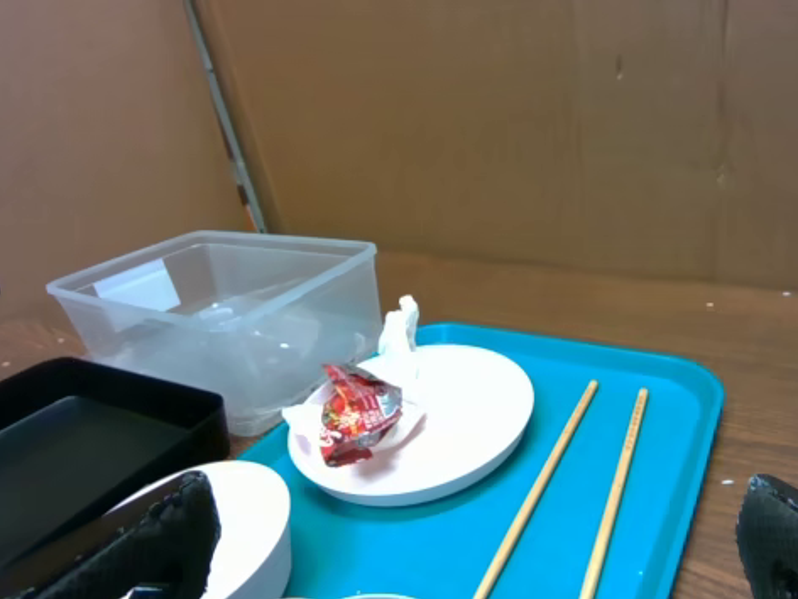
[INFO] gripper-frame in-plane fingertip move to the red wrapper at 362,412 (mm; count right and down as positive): (-79, 153)
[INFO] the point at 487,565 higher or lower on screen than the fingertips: lower
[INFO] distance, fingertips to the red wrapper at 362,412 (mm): 294
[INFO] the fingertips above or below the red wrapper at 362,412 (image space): below
